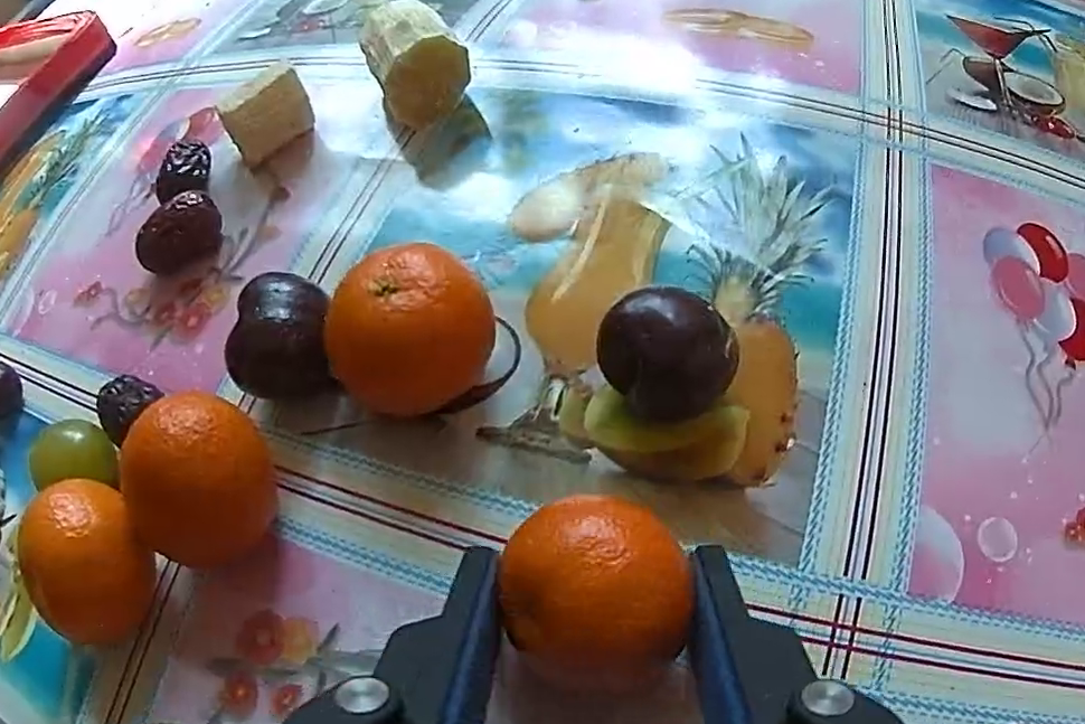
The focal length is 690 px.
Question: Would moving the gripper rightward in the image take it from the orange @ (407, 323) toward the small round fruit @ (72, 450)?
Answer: no

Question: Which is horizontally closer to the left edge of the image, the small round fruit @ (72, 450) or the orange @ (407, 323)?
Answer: the small round fruit

